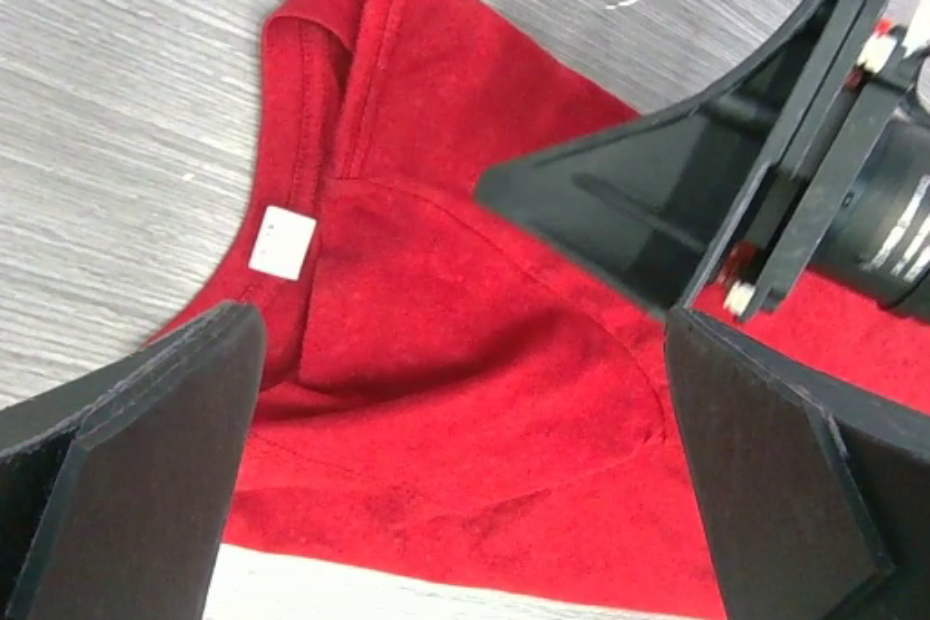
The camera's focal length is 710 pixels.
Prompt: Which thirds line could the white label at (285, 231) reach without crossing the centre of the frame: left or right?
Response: Left

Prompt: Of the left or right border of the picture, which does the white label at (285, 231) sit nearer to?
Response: Left

